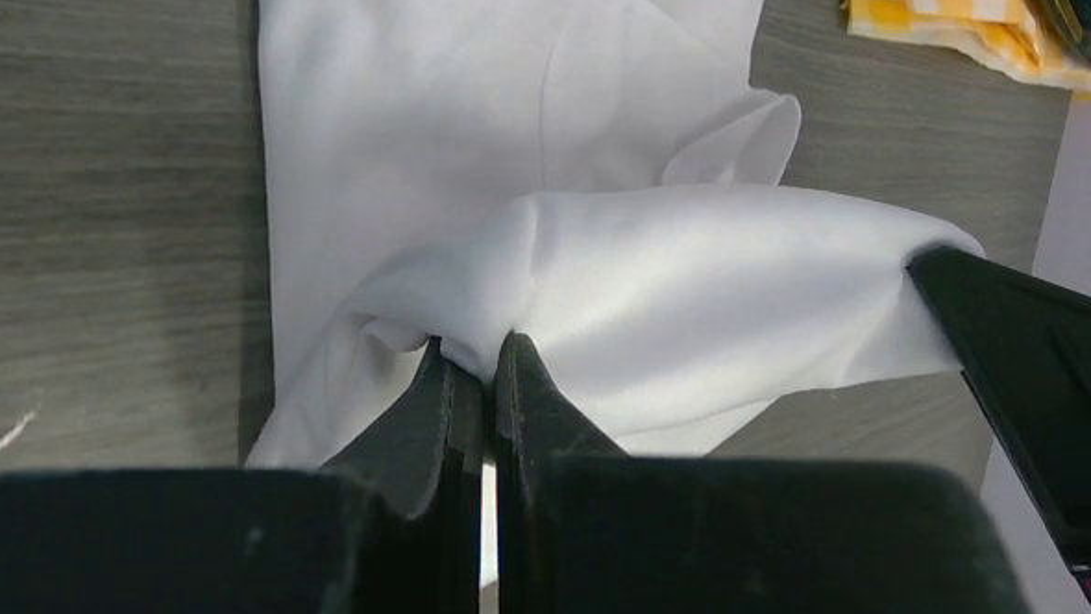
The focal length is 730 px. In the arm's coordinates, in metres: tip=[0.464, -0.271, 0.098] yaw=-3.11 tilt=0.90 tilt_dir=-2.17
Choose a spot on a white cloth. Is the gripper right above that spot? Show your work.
White cloth: pixel (465, 80)
Going straight down, the gripper lands at: (345, 281)
Error right in the image ≈ 0.037 m
Error up in the image ≈ 0.055 m
Image right, in the arm's axes = (cos(yaw), sin(yaw)) = (cos(-3.11), sin(-3.11)) = (-1.000, -0.032)
Image up, in the arm's axes = (-sin(yaw), cos(yaw)) = (0.032, -1.000)
Move = error right × image right + error up × image up = 0.037 × (-1.000, -0.032) + 0.055 × (0.032, -1.000) = (-0.035, -0.056) m
Goal = tip + move = (0.464, -0.271) + (-0.035, -0.056) = (0.429, -0.327) m
Distance to move = √((-0.035)² + (-0.056)²) = 0.066 m
Lined up (within 0.02 m)? 0.066 ≥ 0.02, so no
